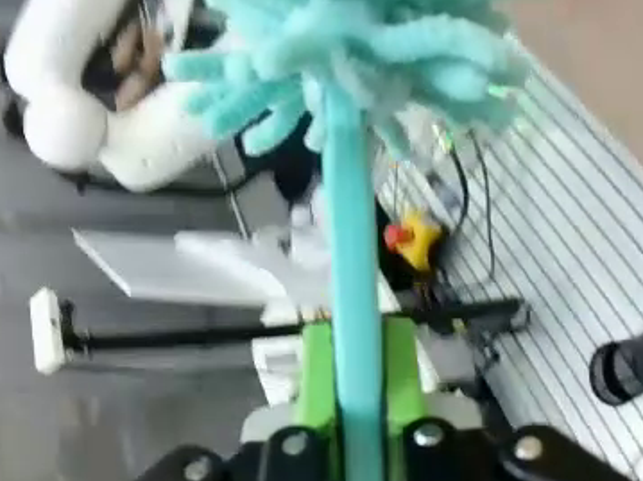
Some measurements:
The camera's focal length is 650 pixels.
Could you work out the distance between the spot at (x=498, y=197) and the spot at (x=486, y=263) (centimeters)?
10.7 cm or so.
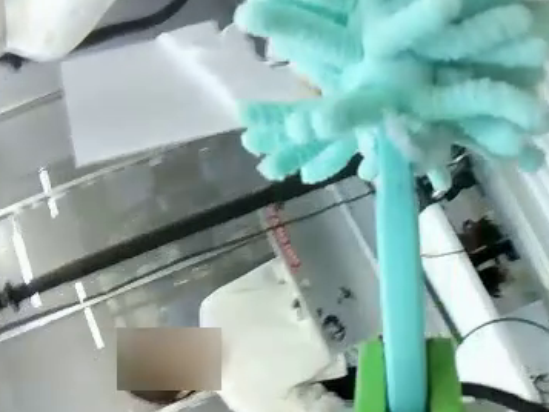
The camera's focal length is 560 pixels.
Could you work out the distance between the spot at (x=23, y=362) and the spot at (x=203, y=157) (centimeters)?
132.7 cm or so.
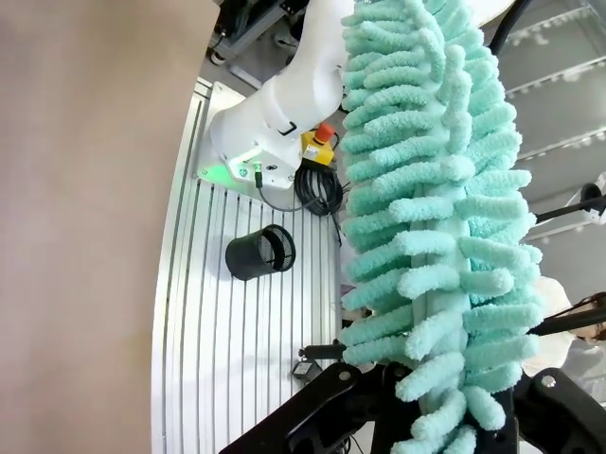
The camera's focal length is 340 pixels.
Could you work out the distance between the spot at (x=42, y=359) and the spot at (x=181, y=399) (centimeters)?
26.3 cm or so.
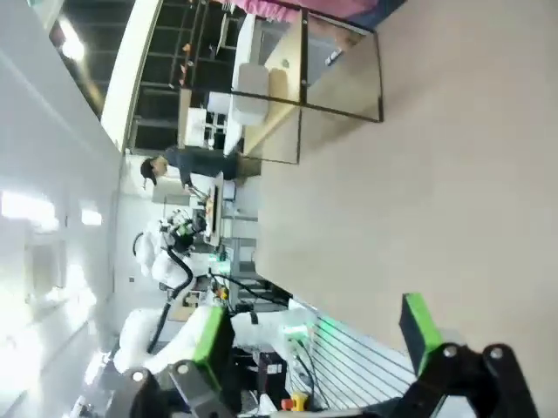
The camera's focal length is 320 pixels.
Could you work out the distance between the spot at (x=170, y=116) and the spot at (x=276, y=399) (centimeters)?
542.9 cm or so.
